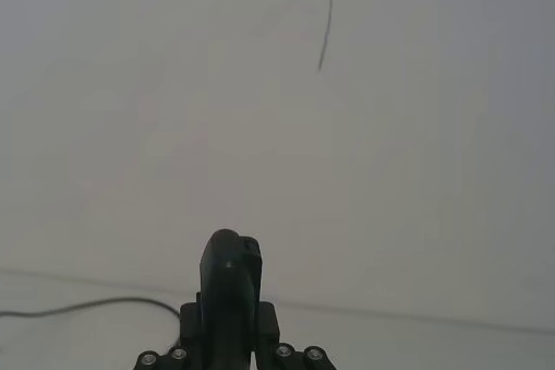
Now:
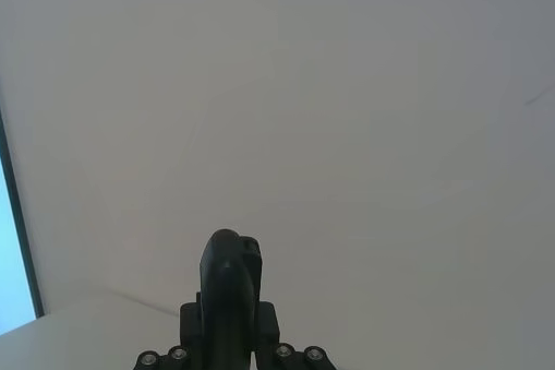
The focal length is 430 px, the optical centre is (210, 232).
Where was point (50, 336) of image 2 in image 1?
out of view
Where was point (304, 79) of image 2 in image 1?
[91, 12]
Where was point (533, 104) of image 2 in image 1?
[262, 34]
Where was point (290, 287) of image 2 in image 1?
[98, 216]
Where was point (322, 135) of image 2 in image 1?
[111, 66]
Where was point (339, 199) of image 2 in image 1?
[131, 124]
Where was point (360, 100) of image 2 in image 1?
[140, 32]
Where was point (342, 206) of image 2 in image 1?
[135, 131]
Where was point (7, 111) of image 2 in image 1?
out of view
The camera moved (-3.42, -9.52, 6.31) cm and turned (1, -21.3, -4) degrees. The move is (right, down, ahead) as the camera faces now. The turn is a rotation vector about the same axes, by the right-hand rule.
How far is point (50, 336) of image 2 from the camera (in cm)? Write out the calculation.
Same point in image 1: out of view, so can't triangulate
Depth ~ 72.9 cm
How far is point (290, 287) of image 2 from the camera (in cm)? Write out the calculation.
Same point in image 1: (98, 216)
Lens distortion: small
Without the rotation = (98, 216) rotated by (-1, 21.3, 4) degrees = (262, 222)
Disparity in y = 222 - 287 = -65 px
Pixels from centre = 222 - 232 = -10 px
Depth = (focal length * move down - pixels from centre * move ahead) / disparity = (430 * (-9.52) - (-10) * 6.31) / (-65) = (-4093.6 - (-63.1)) / (-65) = -4030.5 / (-65) = 62.0 cm
